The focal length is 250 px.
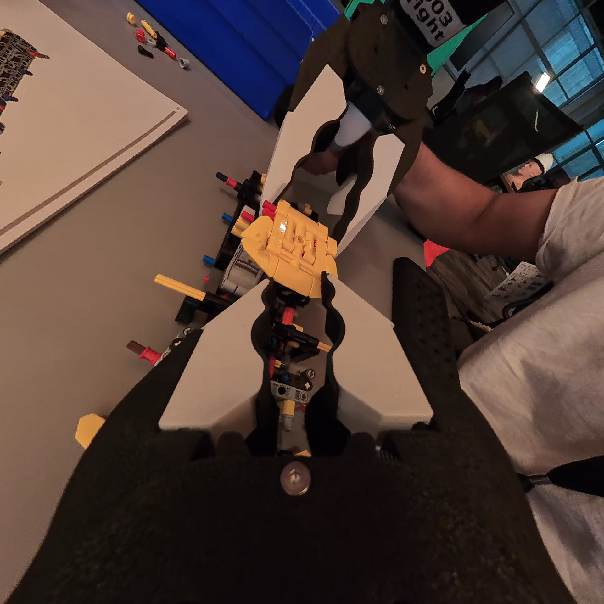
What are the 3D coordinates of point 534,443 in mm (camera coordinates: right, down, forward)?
(233, 141, 253)

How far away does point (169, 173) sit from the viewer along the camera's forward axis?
0.658ft

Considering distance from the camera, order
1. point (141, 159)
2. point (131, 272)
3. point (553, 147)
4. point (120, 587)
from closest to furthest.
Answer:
point (120, 587) → point (131, 272) → point (141, 159) → point (553, 147)

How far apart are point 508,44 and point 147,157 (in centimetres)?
735.4

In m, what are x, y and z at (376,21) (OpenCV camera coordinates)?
(0.048, -0.181, 0.163)

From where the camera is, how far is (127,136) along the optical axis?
0.190 metres

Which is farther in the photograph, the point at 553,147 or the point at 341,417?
the point at 553,147

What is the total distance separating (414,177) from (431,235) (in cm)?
11.5

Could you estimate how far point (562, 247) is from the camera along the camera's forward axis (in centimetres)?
31.2

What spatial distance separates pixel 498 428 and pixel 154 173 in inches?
16.30

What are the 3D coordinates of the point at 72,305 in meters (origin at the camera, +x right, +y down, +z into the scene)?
(-0.118, 0.002, 0.131)

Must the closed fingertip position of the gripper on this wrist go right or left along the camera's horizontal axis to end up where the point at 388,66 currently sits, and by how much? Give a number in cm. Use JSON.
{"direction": "right", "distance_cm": 5.8}

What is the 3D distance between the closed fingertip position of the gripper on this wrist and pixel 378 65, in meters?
0.151

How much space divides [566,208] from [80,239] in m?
0.484

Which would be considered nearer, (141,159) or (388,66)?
(388,66)

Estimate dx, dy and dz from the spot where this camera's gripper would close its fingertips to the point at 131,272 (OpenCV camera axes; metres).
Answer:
(-0.104, -0.004, 0.001)

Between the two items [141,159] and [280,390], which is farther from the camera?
[141,159]

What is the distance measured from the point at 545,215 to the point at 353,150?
29.4 cm

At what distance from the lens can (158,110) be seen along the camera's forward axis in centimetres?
21.8

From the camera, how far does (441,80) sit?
429.8 cm

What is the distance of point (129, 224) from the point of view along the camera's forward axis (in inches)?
6.50

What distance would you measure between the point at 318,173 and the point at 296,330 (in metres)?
0.168

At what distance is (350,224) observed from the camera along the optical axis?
7.00 inches

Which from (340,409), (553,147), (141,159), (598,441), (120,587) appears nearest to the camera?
(120,587)

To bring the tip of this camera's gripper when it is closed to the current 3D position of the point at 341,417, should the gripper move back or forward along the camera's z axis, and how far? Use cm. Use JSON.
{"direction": "back", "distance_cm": 7.9}

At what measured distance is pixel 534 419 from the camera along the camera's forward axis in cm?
25.9

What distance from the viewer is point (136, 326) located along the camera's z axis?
0.144 metres
